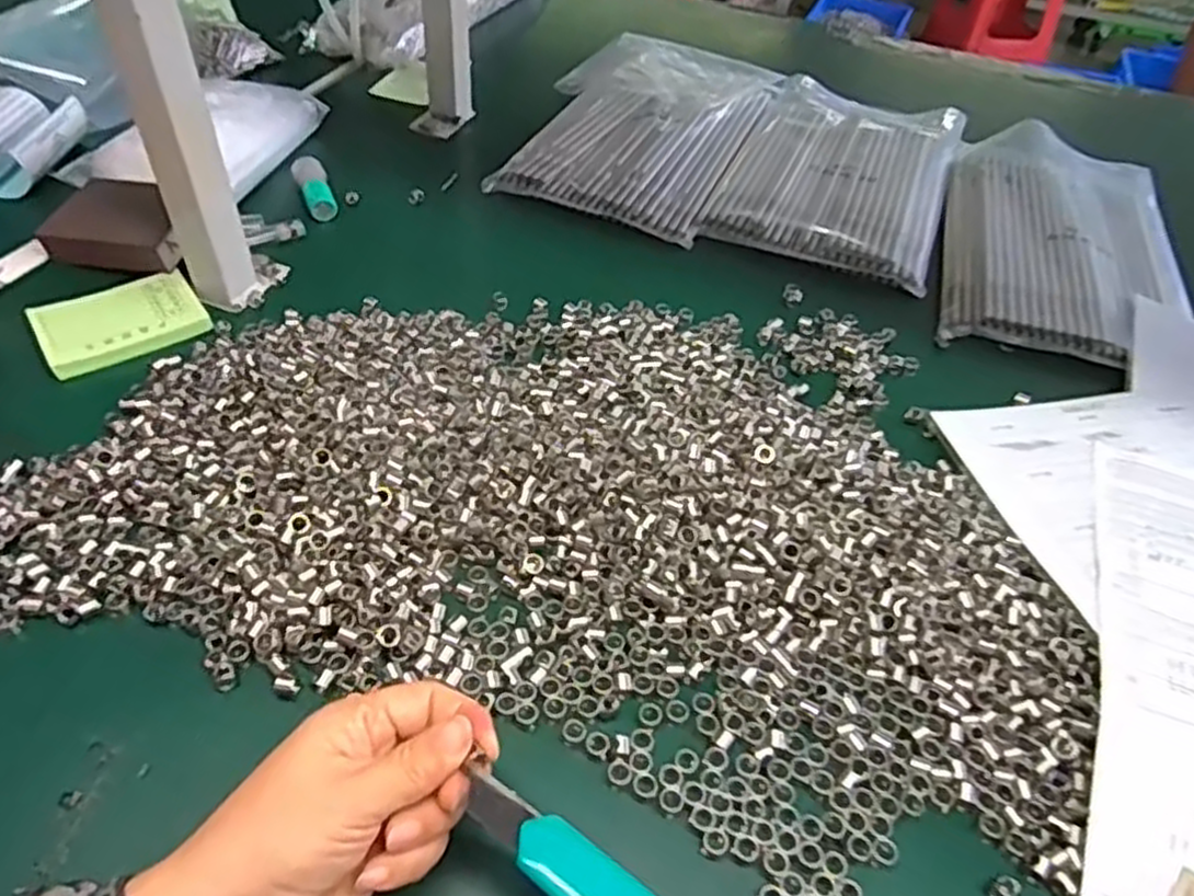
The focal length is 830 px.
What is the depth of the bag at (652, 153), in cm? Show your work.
Edges: (482, 191), (784, 77)
Physical size ≈ 29.9 cm
Size in pixels = √((784 - 482)² + (191 - 77)²) = 323 px
Distance from the camera = focal length · physical size / size in pixels = 830 · 29.9 / 323 = 76.8 cm
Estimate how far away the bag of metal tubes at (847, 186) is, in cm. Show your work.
Edges: (702, 207), (928, 270)
Physical size ≈ 20.8 cm
Size in pixels = √((928 - 702)² + (270 - 207)²) = 235 px
Distance from the camera = focal length · physical size / size in pixels = 830 · 20.8 / 235 = 73.5 cm
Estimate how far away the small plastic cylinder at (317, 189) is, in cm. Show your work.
Edges: (301, 156), (330, 221)
Physical size ≈ 5.6 cm
Size in pixels = √((330 - 301)² + (221 - 156)²) = 71 px
Distance from the camera = focal length · physical size / size in pixels = 830 · 5.6 / 71 = 65.5 cm
